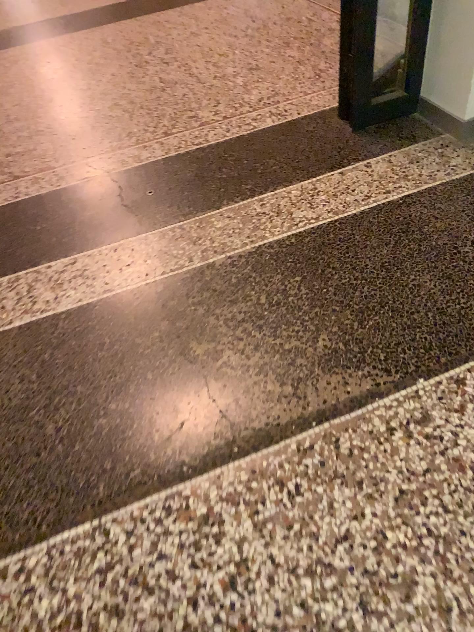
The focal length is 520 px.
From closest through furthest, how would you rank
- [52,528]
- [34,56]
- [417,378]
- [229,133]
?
[52,528] < [417,378] < [229,133] < [34,56]

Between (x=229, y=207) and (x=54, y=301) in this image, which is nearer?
(x=54, y=301)

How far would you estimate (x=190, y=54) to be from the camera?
10.9 ft

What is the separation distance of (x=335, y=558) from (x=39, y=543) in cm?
66

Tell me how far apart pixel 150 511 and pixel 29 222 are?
1.41 m

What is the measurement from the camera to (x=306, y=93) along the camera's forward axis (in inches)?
108

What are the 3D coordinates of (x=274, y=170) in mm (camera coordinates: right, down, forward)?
(161, -585, 2207)

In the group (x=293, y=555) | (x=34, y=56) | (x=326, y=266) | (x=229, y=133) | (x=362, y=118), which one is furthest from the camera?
(x=34, y=56)

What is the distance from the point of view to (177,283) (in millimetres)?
1758

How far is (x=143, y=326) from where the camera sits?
1.64m

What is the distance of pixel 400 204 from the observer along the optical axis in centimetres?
193

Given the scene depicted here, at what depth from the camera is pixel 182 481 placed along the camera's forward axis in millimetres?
1254

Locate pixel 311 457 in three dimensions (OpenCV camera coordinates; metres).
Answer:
(0.18, 0.35, 1.26)

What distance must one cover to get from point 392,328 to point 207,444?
624 mm

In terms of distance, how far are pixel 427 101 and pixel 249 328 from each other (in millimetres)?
1425

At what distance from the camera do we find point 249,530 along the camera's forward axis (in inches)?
45.7

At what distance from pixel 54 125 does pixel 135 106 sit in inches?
17.6

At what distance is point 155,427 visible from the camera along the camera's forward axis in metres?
1.37

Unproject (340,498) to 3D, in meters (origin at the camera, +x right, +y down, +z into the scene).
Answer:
(0.24, 0.43, 1.18)

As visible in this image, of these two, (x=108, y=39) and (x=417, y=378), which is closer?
(x=417, y=378)

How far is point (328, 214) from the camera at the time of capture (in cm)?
194

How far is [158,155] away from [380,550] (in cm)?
192

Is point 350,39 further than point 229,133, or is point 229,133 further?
point 229,133
